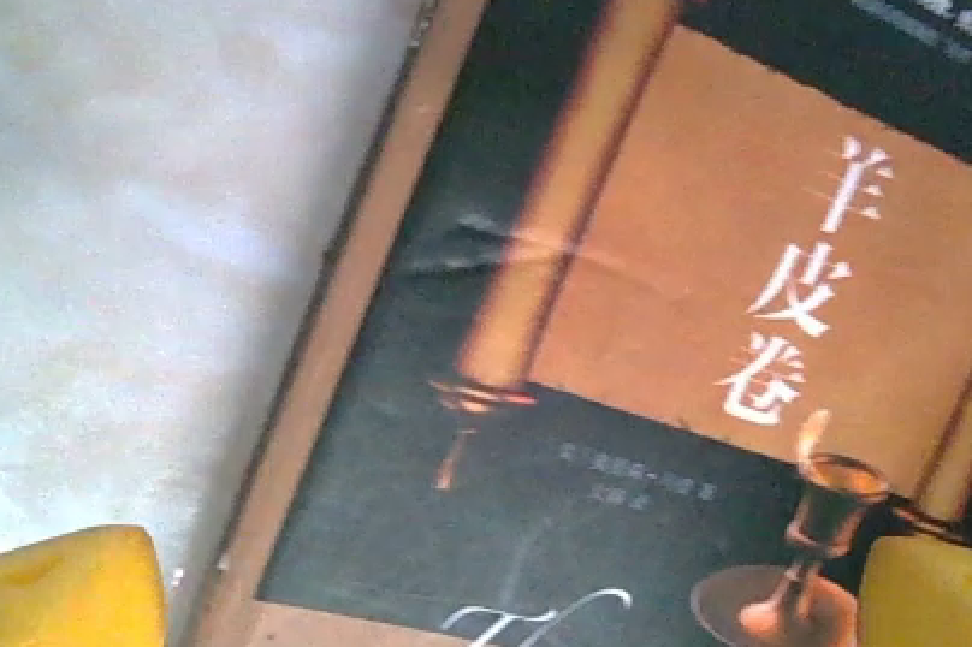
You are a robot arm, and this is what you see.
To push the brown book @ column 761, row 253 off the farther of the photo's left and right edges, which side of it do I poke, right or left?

right

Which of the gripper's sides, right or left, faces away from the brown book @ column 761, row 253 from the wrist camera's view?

left

